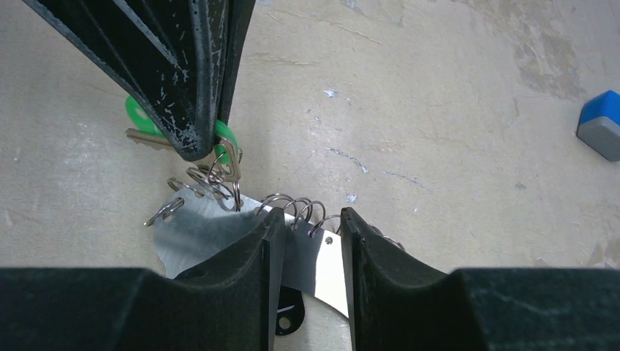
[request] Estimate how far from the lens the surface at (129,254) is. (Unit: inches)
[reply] 5.9 in.
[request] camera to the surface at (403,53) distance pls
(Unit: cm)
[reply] 23.8 cm.
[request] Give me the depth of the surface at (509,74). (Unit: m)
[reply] 0.267 m.
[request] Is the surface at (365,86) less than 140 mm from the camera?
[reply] No.
